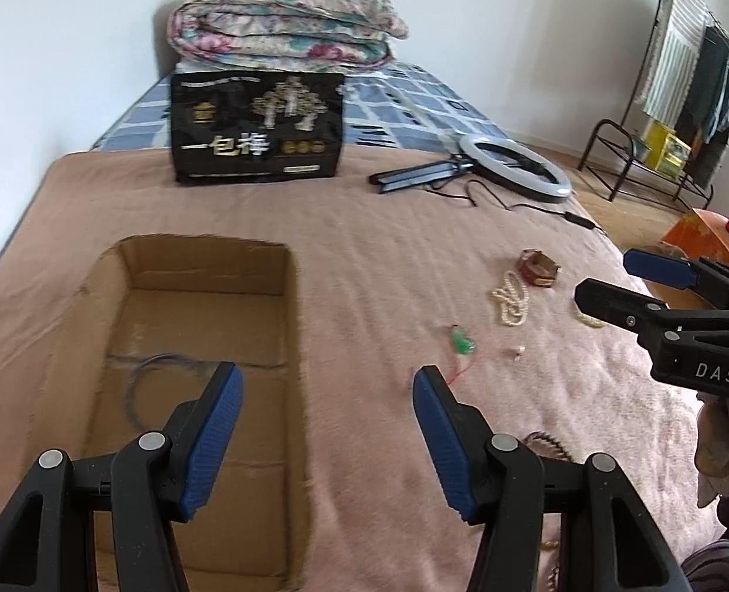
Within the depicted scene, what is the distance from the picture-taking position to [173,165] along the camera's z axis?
0.403m

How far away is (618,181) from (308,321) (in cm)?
197.1

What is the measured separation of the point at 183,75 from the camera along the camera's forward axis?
0.339 meters

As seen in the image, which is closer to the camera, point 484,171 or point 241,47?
point 484,171

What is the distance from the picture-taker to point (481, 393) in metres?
0.303

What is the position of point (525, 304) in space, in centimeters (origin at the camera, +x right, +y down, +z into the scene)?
(18.9, 1.1, 39.3)

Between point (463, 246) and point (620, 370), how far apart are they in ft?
0.852

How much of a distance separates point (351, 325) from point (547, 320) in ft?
0.759

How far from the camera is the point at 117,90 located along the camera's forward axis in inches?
23.05

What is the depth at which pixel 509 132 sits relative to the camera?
178.7cm

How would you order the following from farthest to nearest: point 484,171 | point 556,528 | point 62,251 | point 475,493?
point 484,171 > point 62,251 > point 556,528 > point 475,493

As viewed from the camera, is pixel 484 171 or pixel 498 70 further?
pixel 498 70

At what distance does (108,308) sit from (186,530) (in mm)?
192

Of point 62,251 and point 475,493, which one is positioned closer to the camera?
point 475,493

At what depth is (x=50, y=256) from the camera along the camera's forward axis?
29.7 centimetres

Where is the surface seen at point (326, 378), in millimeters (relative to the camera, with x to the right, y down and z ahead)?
(-30, 67, 286)

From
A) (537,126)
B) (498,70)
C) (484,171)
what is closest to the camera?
(484,171)

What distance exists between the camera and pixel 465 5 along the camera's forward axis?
1.224 meters

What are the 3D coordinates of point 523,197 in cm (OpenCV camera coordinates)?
(28.7, -17.1, 58.6)

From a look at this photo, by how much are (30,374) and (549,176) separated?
35.57 inches

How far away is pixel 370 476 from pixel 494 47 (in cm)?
189.6

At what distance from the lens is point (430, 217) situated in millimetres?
477

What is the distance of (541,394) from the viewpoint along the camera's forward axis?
0.312 meters
